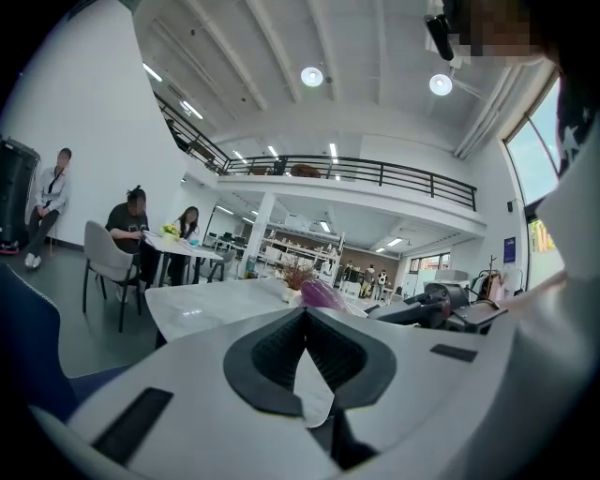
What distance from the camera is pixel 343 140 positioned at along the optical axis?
4846 mm

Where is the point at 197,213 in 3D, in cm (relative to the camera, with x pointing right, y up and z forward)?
(-165.7, 40.5, 194.1)

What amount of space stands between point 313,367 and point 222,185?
212.31 inches

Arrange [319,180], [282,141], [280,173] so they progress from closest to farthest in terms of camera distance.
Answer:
[319,180]
[280,173]
[282,141]

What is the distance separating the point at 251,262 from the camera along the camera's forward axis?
324.3cm

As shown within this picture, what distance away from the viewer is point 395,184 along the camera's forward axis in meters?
2.956

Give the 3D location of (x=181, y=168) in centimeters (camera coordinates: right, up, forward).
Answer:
(-247.4, 145.3, 222.2)

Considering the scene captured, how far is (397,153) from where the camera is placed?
10.486ft

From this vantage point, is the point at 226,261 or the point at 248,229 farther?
the point at 248,229

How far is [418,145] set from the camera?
304.1 centimetres

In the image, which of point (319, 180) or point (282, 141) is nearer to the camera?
point (319, 180)

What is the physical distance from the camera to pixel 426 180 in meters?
2.786

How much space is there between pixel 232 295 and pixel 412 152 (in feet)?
16.625

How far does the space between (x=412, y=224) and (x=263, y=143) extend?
737.0 cm

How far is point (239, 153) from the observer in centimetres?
725.6

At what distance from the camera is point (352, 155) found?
5.448m

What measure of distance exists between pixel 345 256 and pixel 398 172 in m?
4.599
